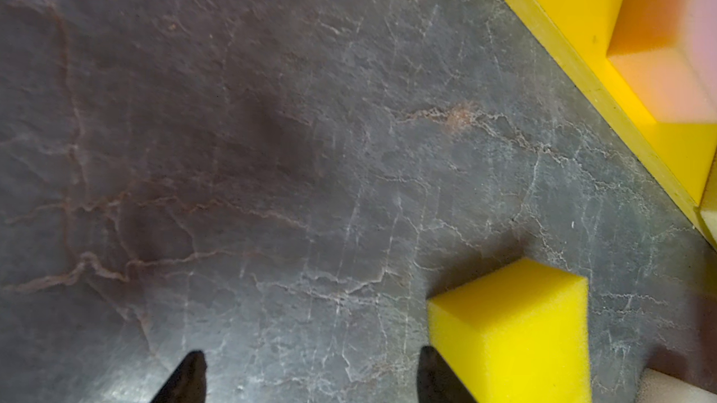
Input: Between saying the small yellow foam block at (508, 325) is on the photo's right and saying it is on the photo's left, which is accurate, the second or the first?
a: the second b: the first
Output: b
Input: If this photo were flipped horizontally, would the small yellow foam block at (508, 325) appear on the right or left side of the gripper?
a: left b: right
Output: a
